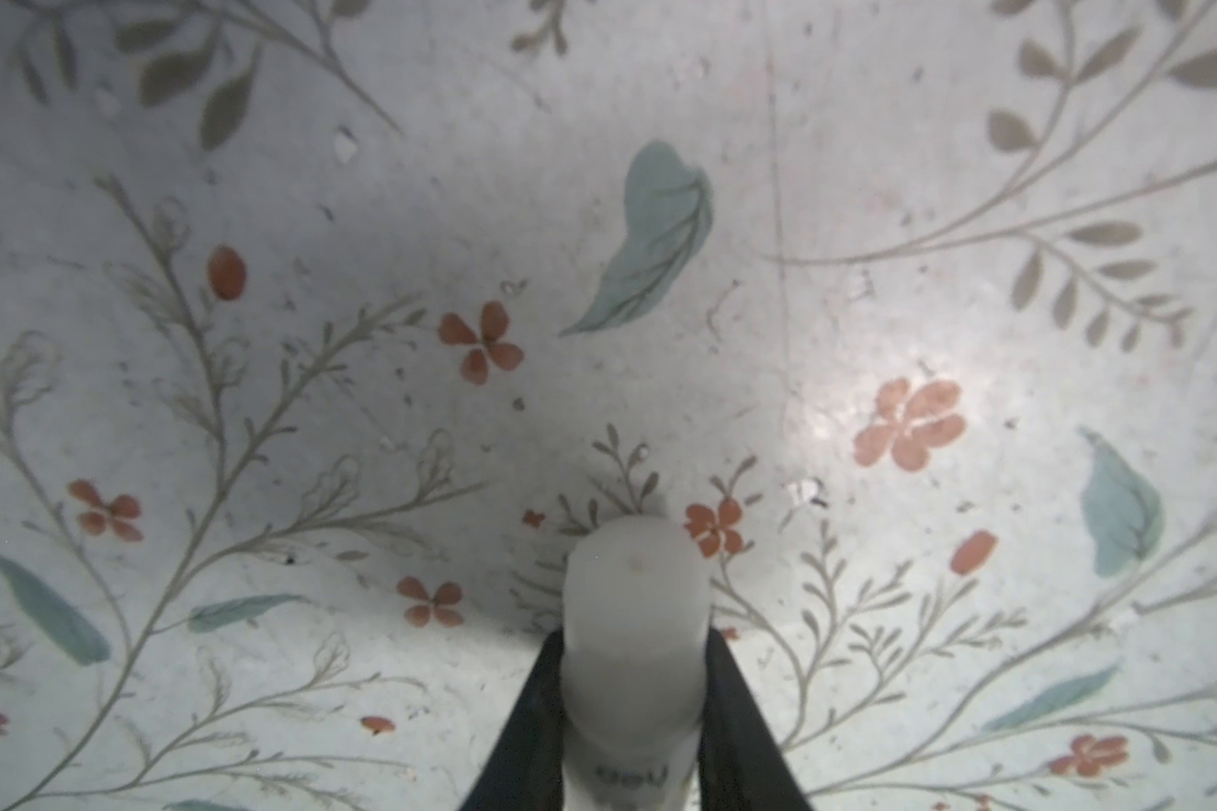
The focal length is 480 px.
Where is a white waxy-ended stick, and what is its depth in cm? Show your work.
Location: (613, 641)
Edge pixels: (563, 659), (704, 663)
Size in the image = sqrt((704 - 563)^2 + (663 - 659)^2) = 141 px
Actual size: about 2.2 cm
Distance = focal length * actual size / size in the image = 480 * 2.2 / 141 = 7.5 cm
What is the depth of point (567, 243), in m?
0.068
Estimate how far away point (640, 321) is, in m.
0.072
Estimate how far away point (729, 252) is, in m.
0.068
